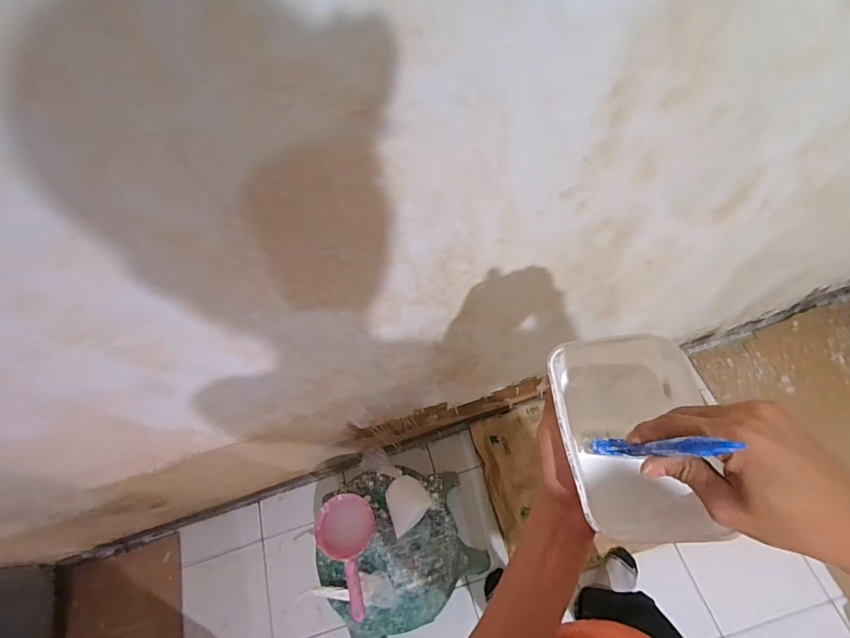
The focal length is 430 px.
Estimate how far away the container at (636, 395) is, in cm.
38.5
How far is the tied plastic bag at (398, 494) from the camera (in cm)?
116.6
